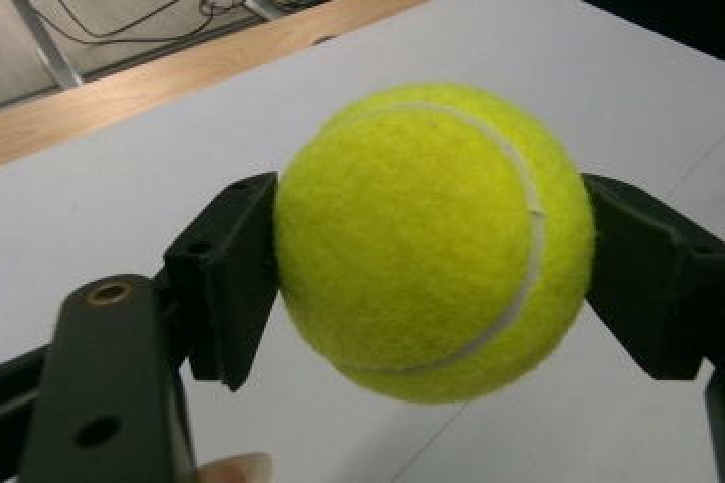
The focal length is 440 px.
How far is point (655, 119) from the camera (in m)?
0.35
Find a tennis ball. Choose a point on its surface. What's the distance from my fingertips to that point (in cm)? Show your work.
Where the fingertips would meet: at (417, 222), depth ≈ 10.8 cm
Tennis ball: at (436, 226), depth ≈ 7.9 cm
Ahead = object depth − fingertip depth = 7.9 − 10.8 = -2.9 cm
Right of the fingertips ≈ 0.2 cm
Down from the fingertips ≈ 0.2 cm
Distance = √(ahead² + right² + down²) = √((-2.9)² + 0.2² + 0.2²) = 2.9 cm
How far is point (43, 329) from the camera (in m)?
0.21
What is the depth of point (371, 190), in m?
0.08
